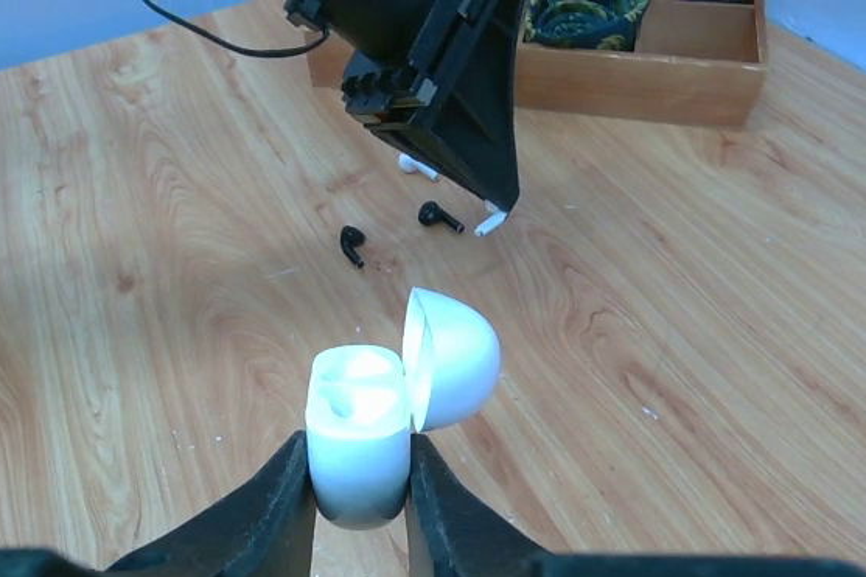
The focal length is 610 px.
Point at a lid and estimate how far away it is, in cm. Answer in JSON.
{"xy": [450, 350], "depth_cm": 11.3}
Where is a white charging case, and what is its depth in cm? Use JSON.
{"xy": [367, 392], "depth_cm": 11.9}
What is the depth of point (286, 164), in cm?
45.9
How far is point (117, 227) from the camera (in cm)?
43.0
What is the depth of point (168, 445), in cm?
32.5
